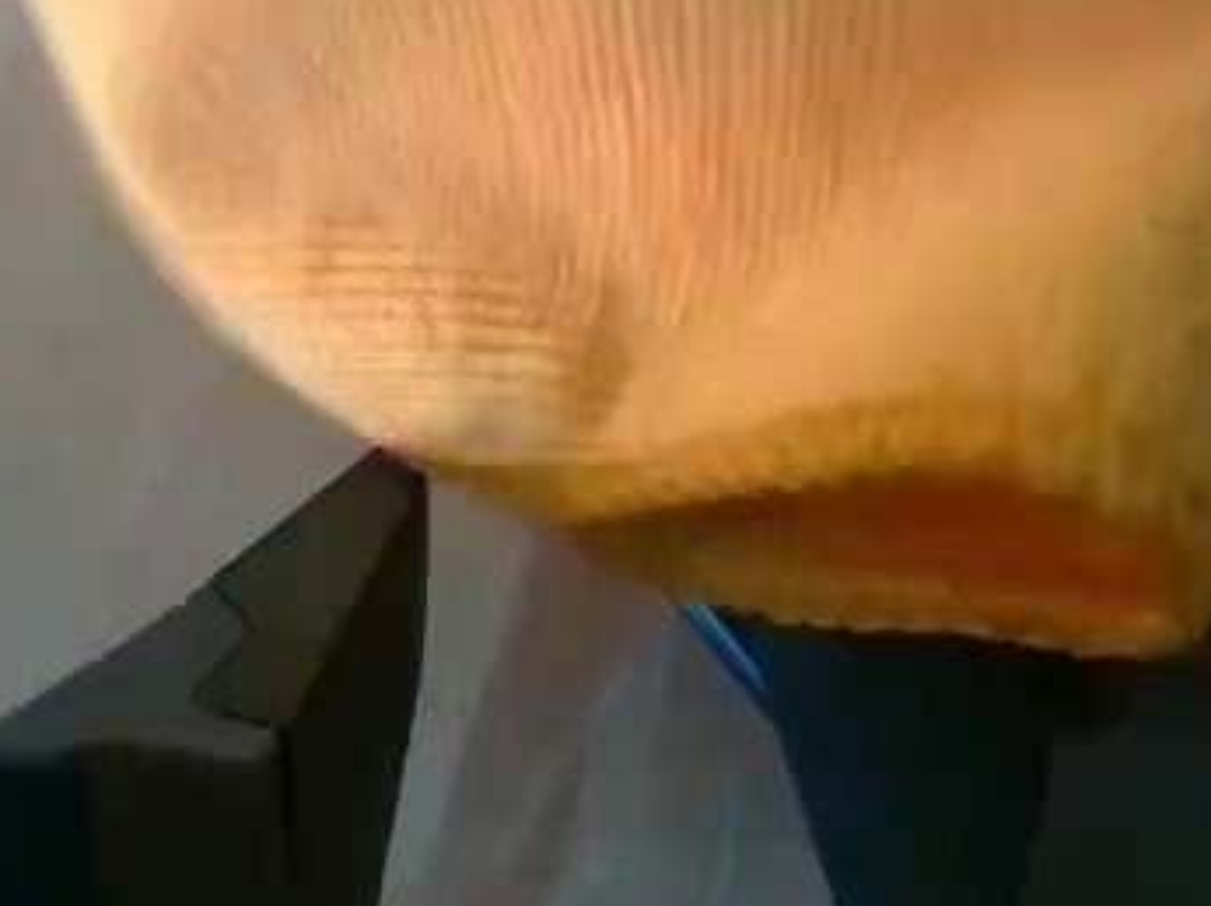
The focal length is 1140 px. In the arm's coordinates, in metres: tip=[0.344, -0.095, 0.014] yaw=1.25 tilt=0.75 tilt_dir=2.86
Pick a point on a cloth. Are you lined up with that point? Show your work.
Cloth: at (701, 22)
Where the gripper would land if lowered vertically: (578, 491)
Error right in the image ≈ 0.007 m
Error up in the image ≈ 0.018 m
Image right, in the arm's axes = (cos(yaw), sin(yaw)) = (cos(1.25), sin(1.25)) = (0.315, 0.949)
Image up, in the arm's axes = (-sin(yaw), cos(yaw)) = (-0.949, 0.315)
Move = error right × image right + error up × image up = 0.007 × (0.315, 0.949) + 0.018 × (-0.949, 0.315) = (-0.015, 0.012) m
Goal = tip + move = (0.344, -0.095) + (-0.015, 0.012) = (0.329, -0.083) m
Distance to move = √((-0.015)² + 0.012²) = 0.019 m
Lined up (within 0.02 m)? 0.019 < 0.02, so yes
